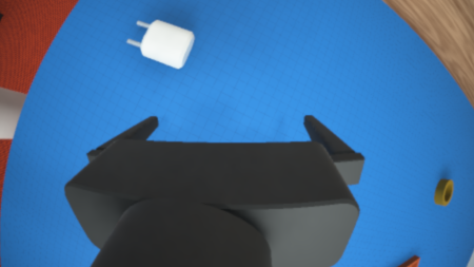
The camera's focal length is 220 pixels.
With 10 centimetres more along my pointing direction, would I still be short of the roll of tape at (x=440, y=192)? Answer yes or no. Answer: No.
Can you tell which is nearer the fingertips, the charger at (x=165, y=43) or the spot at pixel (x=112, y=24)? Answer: charger at (x=165, y=43)
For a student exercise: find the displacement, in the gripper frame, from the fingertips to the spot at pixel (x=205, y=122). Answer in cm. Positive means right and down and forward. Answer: (-2.5, +2.0, +4.6)
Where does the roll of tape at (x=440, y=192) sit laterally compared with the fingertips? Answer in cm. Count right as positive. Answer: +33.4
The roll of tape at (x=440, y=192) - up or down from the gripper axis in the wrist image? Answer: down
